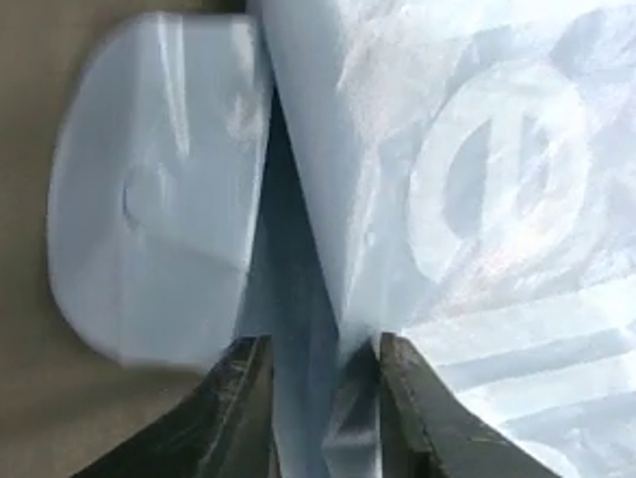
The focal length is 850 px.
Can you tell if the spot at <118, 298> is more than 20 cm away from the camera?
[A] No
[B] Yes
[A] No

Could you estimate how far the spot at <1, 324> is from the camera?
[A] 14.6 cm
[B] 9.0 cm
[A] 14.6 cm

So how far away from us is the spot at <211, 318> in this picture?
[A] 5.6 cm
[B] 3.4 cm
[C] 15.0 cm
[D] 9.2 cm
[C] 15.0 cm

